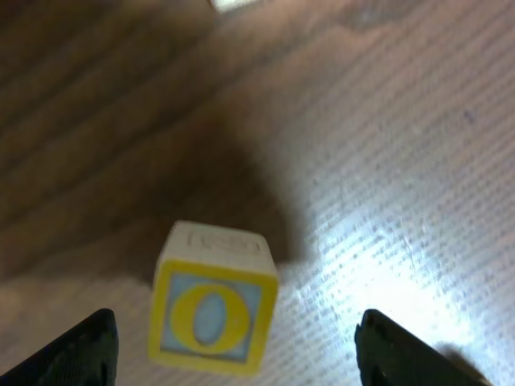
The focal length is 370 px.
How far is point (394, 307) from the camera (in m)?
0.12
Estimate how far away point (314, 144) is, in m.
0.11
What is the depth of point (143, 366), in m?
0.13
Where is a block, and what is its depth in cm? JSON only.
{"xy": [215, 274], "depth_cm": 8.6}
